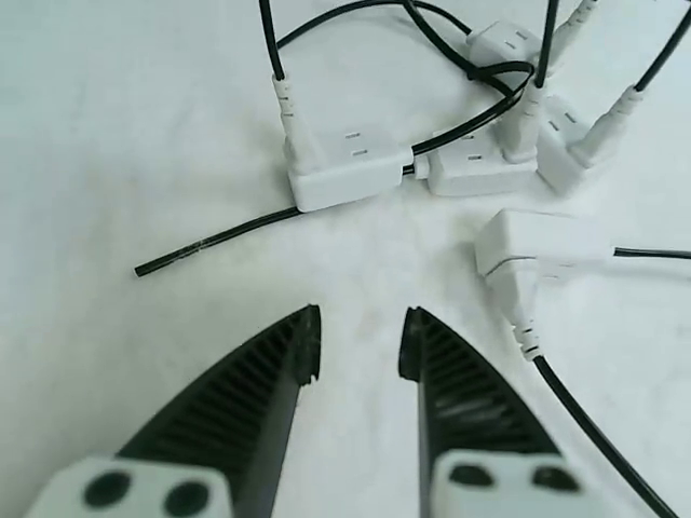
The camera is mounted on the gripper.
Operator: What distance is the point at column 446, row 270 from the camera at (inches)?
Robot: Approximately 8.7in
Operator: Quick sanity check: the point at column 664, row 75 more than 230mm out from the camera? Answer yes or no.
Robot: Yes
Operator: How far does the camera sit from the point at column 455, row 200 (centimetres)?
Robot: Approximately 24.3cm
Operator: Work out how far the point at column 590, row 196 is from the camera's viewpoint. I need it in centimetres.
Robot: Approximately 25.5cm
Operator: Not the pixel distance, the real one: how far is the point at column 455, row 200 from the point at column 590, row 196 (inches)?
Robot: Approximately 2.9in
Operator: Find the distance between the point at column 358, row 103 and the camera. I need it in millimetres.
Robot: Approximately 266mm
